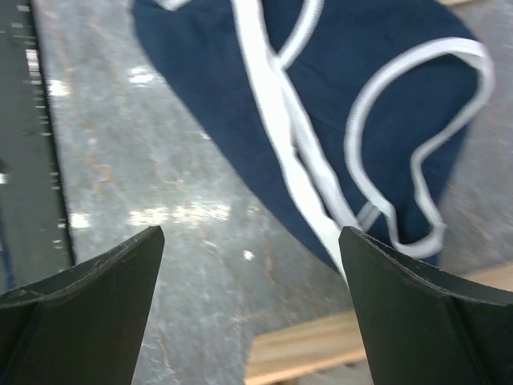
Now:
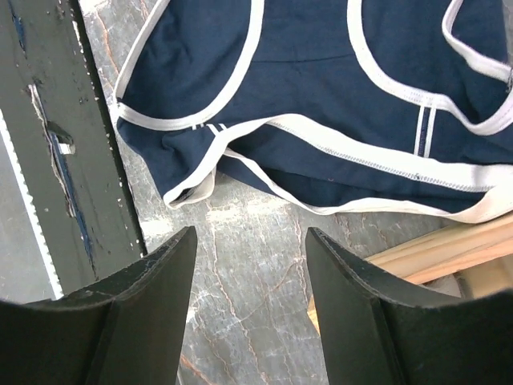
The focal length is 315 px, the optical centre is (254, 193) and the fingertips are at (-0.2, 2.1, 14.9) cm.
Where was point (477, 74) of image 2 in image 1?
[415, 205]
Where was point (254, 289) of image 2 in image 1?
[191, 343]
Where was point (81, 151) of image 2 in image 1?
[16, 178]
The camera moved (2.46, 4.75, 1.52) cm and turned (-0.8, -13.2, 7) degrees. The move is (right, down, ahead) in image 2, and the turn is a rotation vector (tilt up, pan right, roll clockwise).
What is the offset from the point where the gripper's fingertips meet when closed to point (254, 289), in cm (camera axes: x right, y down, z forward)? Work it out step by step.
Same point in image 1: (191, 343)
Lens distortion: small
With the camera's turn undone = (191, 343) rotated by (0.8, 13.2, -7) degrees = (282, 338)
Shift in y = 338 - 289 = 49 px
Pixels from centre = 338 - 193 = 145 px
Depth = (focal length × move down - pixels from centre × move ahead) / shift = (315 × 4.75 - 145 × 1.52) / 49 = (1496.25 - 220.4) / 49 = 1275.85 / 49 = 26.0 cm
Right of the camera = (x - centre x) × depth / focal length = (254 - 254) × 26.0 / 315 = 0.0 cm
Down from the camera = (y - centre y) × depth / focal length = (289 - 193) × 26.0 / 315 = 7.9 cm
Offset = (right, down, depth) - fingertips = (0.0, 7.9, 26.0) - (-0.2, 2.1, 14.9) = (0.2, 5.8, 11.1) cm
Is that point where the fingertips would close? no
